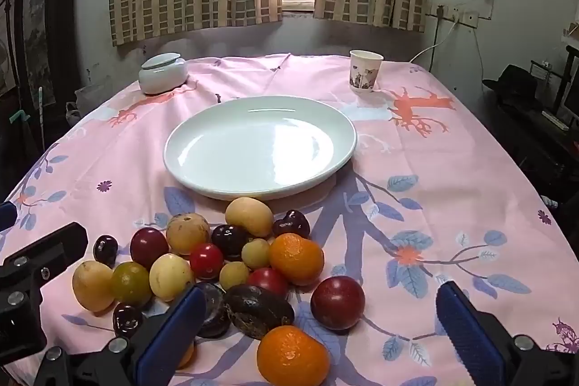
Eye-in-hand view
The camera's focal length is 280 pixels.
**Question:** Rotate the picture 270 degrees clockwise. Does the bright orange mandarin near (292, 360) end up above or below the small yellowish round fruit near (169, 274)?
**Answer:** above

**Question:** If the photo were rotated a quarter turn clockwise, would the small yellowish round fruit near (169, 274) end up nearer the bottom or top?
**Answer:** top

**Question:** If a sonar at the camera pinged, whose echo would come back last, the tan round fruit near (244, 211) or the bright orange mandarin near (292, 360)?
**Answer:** the tan round fruit

